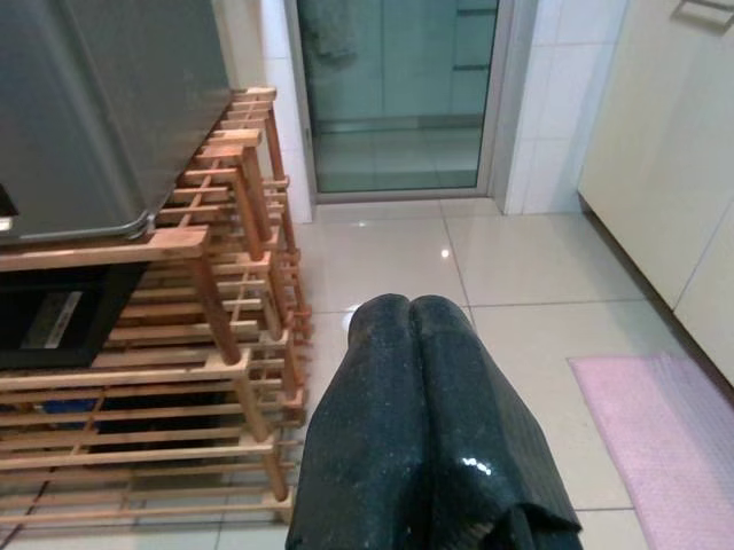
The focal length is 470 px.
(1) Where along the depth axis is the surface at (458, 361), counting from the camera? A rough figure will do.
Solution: 67mm
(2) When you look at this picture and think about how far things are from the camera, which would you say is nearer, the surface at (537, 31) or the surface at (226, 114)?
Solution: The surface at (226, 114)
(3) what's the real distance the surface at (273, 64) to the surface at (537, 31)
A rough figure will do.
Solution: 653mm
